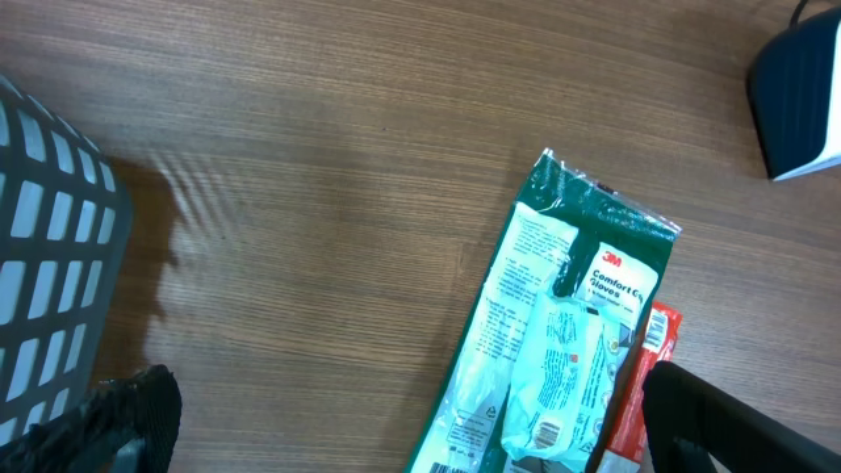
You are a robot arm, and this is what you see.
Q1. Which direction, left or right, do you sweep the package at (573,224) to get it farther from the gripper, as the camera sees it?
A1. right

Q2. Stitching this image onto the right end of a panorama, would the package at (573,224) sit nearer the stitch line than the far edge?
A2. no

